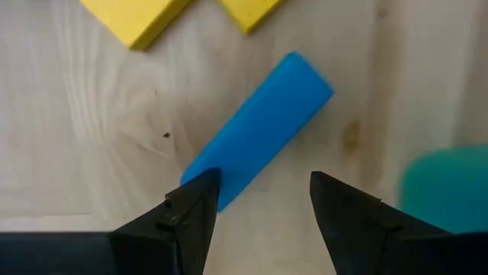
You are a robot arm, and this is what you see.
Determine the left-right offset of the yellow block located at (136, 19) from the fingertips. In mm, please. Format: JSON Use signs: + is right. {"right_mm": -52}
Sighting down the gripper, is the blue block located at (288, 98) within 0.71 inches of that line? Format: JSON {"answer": false}
